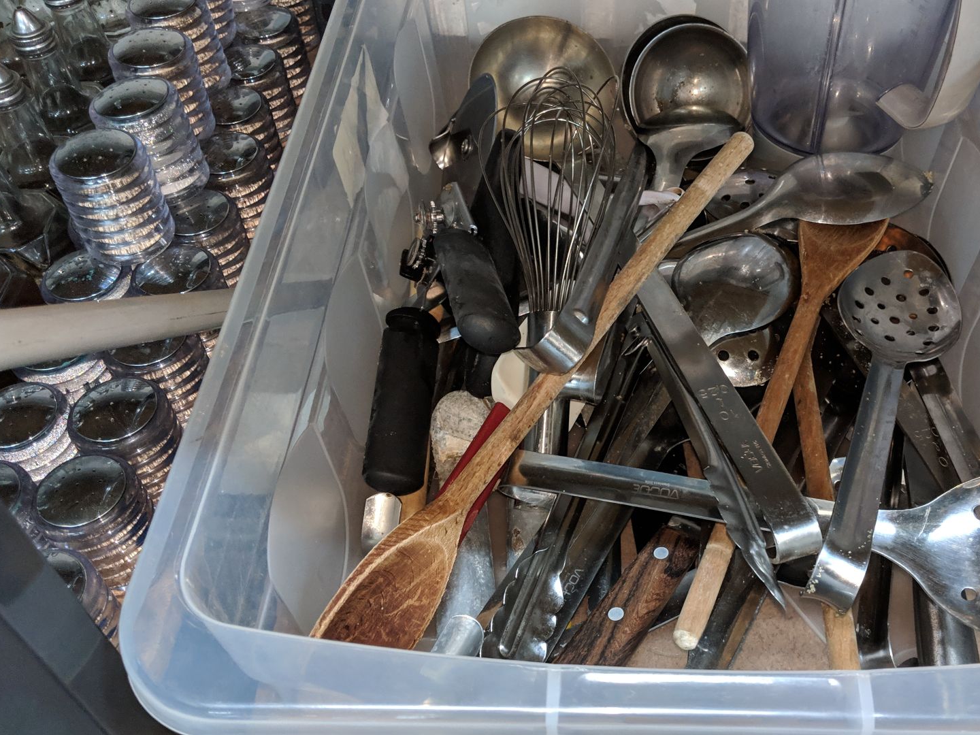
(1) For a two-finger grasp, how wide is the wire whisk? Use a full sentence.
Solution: The real-world width of the wire whisk is close to 78 millimeters.
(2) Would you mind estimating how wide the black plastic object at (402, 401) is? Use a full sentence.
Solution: The real-world width of the black plastic object at (402, 401) is close to 33 millimeters.
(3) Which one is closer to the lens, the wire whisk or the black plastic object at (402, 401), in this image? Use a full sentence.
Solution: Measured from the camera, the closer of the wire whisk and the black plastic object at (402, 401) is the black plastic object.
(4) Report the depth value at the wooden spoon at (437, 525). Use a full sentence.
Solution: The camera sees the wooden spoon at (437, 525) at a depth of 559 millimeters.
